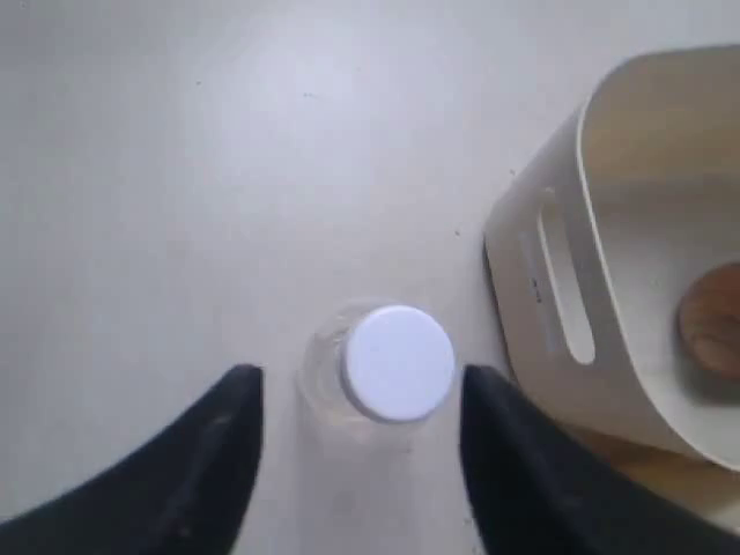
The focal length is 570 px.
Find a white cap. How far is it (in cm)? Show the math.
Location: (399, 357)
Edge pixels: (399, 305), (399, 421)
Span in the image = 421 - 305 = 116 px
True span ≈ 3.7 cm
Distance from the camera = focal length · true span / span in the image = 570 · 3.7 / 116 = 18.2 cm
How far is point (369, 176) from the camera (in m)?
0.364
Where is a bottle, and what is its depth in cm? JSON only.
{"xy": [376, 372], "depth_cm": 18.2}
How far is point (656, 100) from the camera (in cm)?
28.9
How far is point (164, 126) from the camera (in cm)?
35.3
